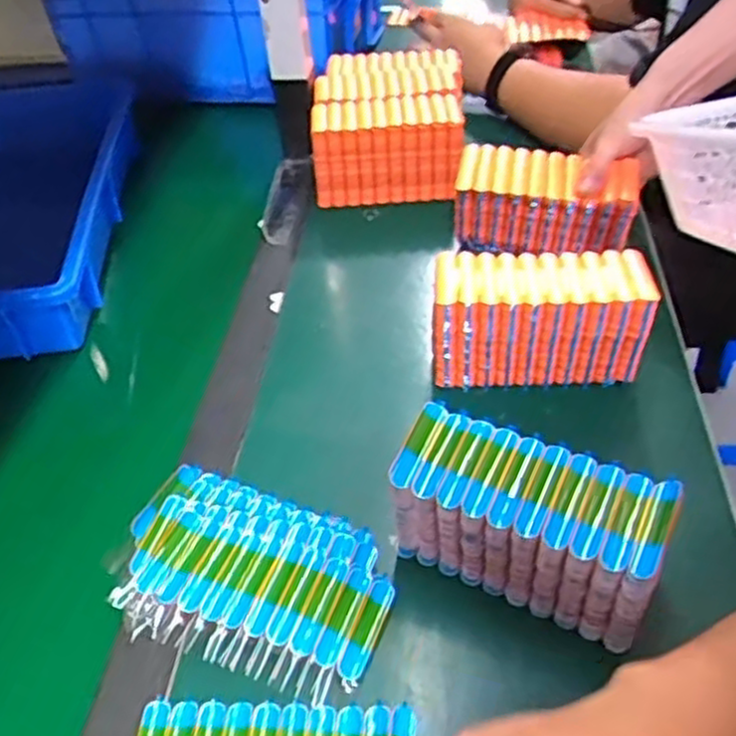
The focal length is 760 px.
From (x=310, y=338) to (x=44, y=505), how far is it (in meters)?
0.328

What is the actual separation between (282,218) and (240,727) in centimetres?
53.8

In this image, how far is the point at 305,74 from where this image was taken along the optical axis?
2.778 feet

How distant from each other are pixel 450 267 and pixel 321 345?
0.141 m

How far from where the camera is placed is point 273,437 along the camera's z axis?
0.571 metres

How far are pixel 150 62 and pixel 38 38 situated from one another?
33.7 centimetres

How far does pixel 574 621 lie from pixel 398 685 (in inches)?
4.38

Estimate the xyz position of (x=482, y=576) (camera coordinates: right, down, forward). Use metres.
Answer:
(0.072, 0.130, 0.473)

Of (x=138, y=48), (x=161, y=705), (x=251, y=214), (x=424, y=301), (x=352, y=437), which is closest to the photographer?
(x=161, y=705)

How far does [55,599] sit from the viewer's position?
74.8 cm

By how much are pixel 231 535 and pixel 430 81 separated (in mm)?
626

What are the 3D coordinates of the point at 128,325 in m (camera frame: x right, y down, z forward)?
(-0.246, -0.044, 0.778)

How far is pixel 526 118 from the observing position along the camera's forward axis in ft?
3.121

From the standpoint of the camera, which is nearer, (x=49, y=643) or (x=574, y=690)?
(x=574, y=690)

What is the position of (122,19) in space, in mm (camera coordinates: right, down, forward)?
(-320, -455, 985)

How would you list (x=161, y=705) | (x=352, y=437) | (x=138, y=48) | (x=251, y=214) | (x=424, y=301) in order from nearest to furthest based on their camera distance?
1. (x=161, y=705)
2. (x=352, y=437)
3. (x=424, y=301)
4. (x=251, y=214)
5. (x=138, y=48)

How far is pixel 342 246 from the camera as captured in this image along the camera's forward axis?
792mm

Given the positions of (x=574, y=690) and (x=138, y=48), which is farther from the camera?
(x=138, y=48)

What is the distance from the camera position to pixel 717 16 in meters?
0.624

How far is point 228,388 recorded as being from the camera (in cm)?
68.3

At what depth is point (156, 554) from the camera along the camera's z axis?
486mm

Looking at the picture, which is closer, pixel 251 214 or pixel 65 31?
pixel 251 214

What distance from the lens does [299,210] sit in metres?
0.825
